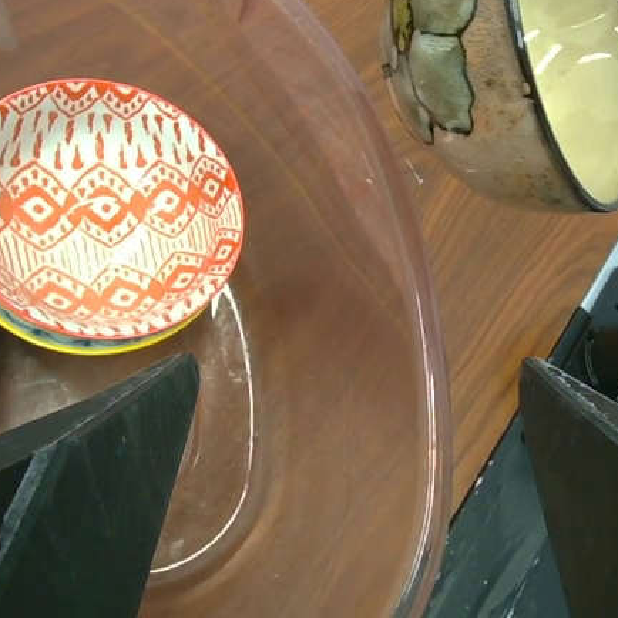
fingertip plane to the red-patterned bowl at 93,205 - 0.134 m
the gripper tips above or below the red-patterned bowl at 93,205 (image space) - below
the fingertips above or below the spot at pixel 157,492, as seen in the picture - above
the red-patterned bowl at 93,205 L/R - left
